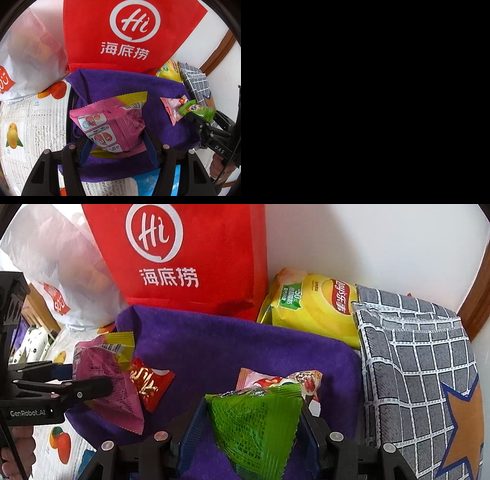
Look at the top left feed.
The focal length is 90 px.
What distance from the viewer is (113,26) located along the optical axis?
0.105m

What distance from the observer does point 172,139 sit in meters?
0.195

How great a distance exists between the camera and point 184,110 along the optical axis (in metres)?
0.169

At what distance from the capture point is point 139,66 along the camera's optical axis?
19.5cm

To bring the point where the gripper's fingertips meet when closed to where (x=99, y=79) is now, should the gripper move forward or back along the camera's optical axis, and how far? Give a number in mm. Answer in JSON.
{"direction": "forward", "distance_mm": 67}

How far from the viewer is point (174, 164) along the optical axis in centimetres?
4.9

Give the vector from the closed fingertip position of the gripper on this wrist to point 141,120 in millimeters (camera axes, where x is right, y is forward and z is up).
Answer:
(27, -20, 15)

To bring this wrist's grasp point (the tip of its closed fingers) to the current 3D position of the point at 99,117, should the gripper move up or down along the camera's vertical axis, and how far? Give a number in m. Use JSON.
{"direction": "up", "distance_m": 0.023}

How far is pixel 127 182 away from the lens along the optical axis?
122 millimetres

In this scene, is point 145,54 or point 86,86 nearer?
point 145,54

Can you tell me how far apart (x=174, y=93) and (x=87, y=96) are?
252 mm

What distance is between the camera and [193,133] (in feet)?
0.657

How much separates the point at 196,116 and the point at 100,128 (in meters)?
0.161

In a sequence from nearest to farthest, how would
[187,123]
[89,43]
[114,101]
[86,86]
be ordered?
1. [114,101]
2. [89,43]
3. [86,86]
4. [187,123]

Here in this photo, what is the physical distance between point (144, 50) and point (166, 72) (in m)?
0.132

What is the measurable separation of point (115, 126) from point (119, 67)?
0.150 m

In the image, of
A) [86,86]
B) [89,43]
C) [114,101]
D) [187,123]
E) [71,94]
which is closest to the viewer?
[114,101]

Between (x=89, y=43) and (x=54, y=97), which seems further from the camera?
(x=54, y=97)

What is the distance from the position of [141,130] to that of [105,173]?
9.2 centimetres

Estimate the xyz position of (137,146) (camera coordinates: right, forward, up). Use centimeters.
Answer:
(2.3, 10.4, -5.2)

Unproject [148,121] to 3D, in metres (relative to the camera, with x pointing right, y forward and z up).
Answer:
(0.067, 0.199, -0.038)

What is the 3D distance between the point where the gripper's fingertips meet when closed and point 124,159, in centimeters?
7.2

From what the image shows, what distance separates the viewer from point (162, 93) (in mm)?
242

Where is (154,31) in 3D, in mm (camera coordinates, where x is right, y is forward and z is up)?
(62, 114, 127)

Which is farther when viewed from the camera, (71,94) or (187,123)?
(187,123)

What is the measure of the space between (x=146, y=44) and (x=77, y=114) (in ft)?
0.540

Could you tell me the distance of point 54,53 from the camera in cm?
13.5
